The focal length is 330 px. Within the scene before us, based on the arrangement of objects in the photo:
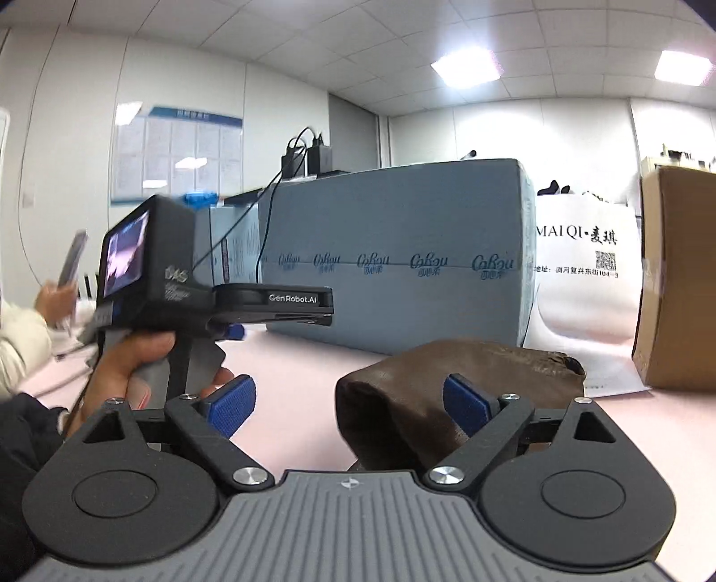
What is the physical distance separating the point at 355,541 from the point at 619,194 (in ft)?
13.921

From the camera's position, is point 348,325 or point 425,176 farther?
point 348,325

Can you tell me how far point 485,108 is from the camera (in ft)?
11.614

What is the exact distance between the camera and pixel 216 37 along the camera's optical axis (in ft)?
6.812

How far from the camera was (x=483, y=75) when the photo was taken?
2877 mm

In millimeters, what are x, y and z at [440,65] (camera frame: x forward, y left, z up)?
(2790, -961, 2445)

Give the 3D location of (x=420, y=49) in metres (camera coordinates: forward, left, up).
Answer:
(2.514, -0.699, 2.404)

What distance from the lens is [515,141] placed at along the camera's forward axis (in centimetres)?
339.2

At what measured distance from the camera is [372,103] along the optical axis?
12.770 feet

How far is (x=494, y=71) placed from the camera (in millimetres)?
2732

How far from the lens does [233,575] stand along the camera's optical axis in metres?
0.032

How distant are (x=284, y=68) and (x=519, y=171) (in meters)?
3.472

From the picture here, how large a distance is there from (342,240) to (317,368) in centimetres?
20.9

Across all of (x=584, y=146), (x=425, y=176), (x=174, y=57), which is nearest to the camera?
(x=425, y=176)

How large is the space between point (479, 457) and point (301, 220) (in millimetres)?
564

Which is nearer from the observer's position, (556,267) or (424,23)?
(556,267)

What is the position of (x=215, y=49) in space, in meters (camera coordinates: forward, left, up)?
(2.262, 1.219, 2.300)

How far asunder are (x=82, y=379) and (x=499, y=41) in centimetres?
353.2

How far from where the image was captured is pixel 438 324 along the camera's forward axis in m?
0.470

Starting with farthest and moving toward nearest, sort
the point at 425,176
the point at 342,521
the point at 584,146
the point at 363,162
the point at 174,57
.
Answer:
the point at 363,162 > the point at 584,146 > the point at 174,57 > the point at 425,176 > the point at 342,521

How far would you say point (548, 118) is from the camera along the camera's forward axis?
3.075 m

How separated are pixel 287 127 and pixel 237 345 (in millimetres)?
3174

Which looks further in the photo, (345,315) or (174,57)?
(174,57)
